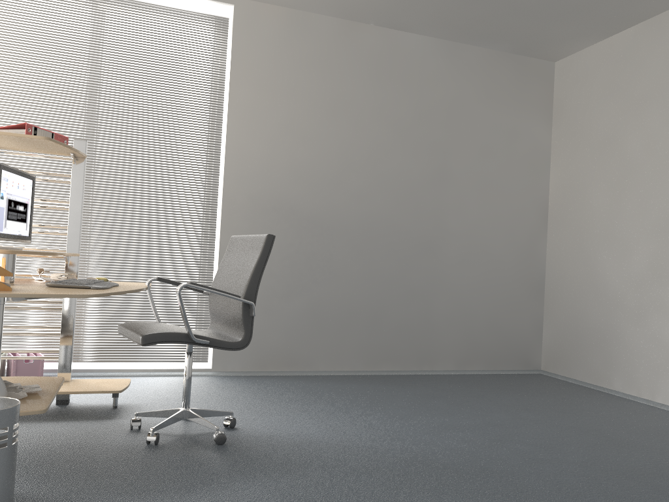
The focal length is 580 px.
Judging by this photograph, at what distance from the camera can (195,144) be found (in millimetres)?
4554

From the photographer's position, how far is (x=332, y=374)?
481cm

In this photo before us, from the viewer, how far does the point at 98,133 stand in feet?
14.2

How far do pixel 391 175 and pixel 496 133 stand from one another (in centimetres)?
115

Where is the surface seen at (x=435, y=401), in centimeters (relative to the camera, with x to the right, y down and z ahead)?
(70, 105, 403)

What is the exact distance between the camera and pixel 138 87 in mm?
4426

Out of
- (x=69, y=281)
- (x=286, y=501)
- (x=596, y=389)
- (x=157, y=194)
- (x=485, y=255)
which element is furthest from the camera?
(x=485, y=255)

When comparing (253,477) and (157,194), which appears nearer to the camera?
(253,477)

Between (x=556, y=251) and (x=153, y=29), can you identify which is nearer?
(x=153, y=29)

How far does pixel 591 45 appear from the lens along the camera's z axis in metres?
5.15

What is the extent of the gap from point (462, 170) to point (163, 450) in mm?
3629

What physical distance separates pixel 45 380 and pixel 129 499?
92 cm

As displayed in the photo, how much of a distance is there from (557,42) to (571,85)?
0.45 m

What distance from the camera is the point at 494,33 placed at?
5.02m

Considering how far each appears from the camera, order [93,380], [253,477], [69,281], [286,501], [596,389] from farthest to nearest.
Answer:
[596,389]
[93,380]
[69,281]
[253,477]
[286,501]

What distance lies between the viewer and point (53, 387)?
103 inches

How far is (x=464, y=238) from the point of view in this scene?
526 cm

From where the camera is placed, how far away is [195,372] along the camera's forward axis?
4.46m

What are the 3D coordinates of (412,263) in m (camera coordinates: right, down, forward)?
(0.69, 0.11, 5.09)

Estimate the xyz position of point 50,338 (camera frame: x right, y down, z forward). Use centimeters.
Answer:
(-206, 63, 421)

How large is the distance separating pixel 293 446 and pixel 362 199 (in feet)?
8.38

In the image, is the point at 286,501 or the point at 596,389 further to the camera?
the point at 596,389

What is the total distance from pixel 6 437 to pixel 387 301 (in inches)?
133
